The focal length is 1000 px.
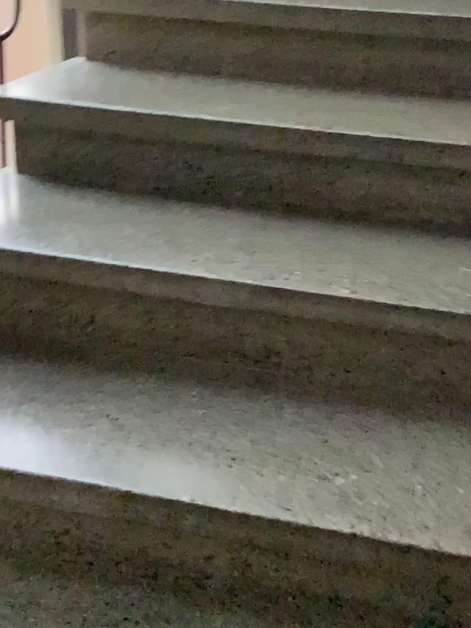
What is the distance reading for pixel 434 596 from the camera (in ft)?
4.08

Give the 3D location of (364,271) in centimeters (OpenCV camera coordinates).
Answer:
(19, -6, 149)

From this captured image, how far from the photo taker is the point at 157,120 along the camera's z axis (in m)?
1.72

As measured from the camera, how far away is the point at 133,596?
1319 mm

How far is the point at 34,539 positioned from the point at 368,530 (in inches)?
18.3

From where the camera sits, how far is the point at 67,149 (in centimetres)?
180

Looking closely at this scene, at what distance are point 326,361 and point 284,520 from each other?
0.33 meters

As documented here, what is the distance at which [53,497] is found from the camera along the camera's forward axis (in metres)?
1.31

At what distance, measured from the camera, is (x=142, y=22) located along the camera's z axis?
6.54 ft

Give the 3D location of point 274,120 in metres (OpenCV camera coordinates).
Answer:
(0.07, -0.33, 1.68)

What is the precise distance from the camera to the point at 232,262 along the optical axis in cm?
151

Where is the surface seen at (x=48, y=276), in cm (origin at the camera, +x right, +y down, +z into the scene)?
(-29, -6, 156)

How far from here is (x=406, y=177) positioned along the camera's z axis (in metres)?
1.65

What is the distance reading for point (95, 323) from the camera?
157cm
